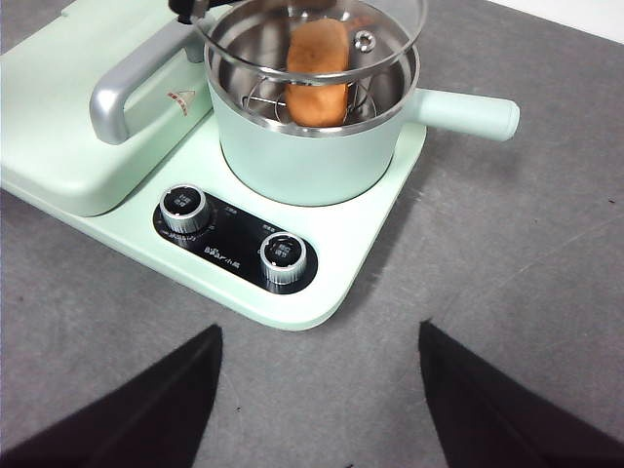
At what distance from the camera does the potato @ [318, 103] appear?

Approx. 32.7 centimetres.

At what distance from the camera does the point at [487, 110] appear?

Approx. 33.5 centimetres.

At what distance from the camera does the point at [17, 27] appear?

Approx. 54.0 centimetres.

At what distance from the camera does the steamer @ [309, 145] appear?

Approx. 29.5 centimetres.

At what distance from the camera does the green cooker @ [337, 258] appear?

Approx. 33.2 centimetres.

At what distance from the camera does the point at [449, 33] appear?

Approx. 59.0 centimetres.

